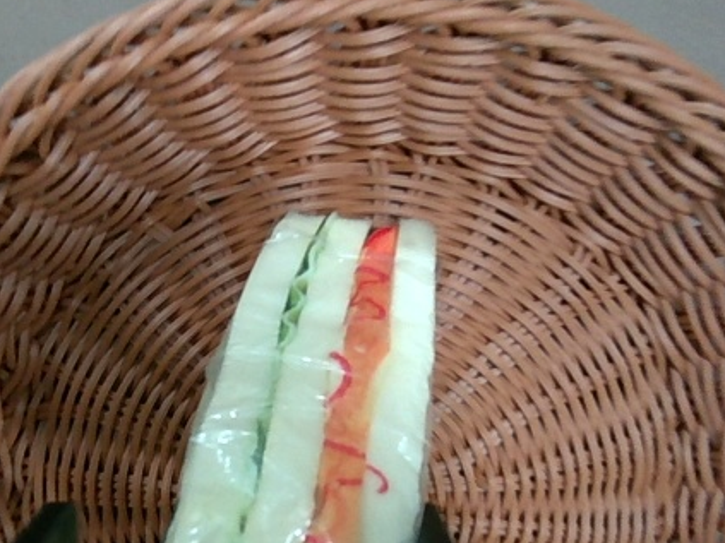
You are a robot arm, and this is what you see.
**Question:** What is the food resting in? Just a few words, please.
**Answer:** A brown wicker basket

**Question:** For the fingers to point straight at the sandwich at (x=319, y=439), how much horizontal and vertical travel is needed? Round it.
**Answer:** The offset is 2 cm right and 3 cm up.

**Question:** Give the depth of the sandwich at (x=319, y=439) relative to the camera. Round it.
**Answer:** It's about 14 cm away.

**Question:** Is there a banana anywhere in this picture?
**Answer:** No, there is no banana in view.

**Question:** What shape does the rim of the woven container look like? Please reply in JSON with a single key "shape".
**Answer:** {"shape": "round"}

